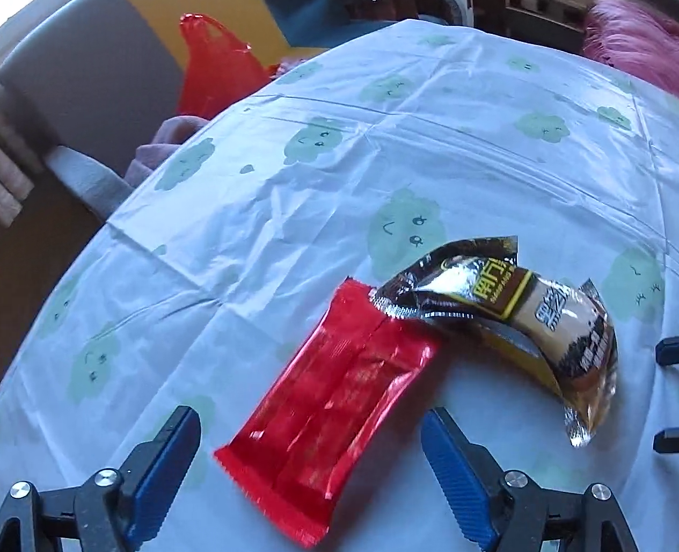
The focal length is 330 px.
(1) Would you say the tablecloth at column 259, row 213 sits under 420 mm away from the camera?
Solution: yep
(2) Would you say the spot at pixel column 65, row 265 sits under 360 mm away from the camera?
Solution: nope
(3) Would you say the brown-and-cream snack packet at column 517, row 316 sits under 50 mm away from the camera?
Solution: nope
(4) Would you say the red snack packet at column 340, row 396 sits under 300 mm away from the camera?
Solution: yep
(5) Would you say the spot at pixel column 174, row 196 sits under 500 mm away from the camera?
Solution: yep
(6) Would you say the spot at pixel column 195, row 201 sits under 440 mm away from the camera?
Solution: yep
